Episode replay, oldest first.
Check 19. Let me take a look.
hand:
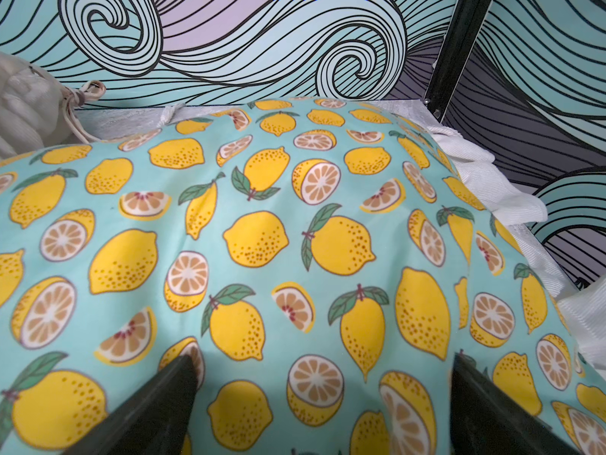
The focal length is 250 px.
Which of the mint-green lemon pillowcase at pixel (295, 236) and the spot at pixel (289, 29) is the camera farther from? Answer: The spot at pixel (289, 29).
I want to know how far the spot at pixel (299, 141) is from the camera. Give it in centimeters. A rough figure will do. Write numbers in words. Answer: Fourteen centimetres.
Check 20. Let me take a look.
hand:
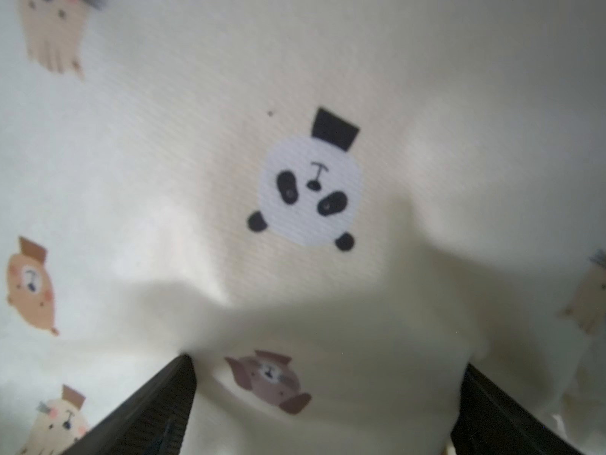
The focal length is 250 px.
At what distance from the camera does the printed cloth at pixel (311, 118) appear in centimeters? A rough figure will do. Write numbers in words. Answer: Six centimetres.
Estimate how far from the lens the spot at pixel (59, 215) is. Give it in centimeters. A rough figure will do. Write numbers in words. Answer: Eight centimetres.
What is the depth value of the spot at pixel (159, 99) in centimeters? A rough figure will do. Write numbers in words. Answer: Six centimetres.
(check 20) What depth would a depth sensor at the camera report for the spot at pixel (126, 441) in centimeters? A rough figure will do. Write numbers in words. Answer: Seven centimetres.
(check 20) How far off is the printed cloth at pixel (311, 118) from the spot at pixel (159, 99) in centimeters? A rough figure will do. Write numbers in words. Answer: Four centimetres.
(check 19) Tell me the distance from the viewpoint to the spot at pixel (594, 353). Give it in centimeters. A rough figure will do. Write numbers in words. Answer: Seventeen centimetres.
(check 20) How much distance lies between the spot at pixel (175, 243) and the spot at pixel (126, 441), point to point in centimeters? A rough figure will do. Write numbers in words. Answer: Five centimetres.
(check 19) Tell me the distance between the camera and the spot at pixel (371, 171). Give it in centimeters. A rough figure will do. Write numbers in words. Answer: Twelve centimetres.
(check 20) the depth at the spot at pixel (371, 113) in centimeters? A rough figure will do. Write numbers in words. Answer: Six centimetres.
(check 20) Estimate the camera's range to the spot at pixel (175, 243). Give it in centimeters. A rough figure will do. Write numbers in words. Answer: Seven centimetres.
